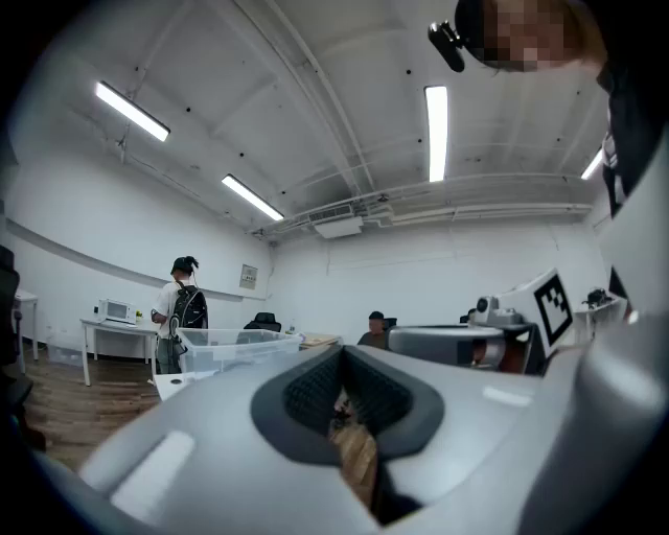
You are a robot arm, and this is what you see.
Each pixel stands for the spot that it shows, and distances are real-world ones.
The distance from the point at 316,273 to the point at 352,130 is 9 feet.
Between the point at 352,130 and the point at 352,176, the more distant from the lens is the point at 352,176.
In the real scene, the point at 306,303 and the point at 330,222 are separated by 6 feet, point to point.
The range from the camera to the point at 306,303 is 11 feet.
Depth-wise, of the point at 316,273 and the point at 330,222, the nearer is the point at 330,222.
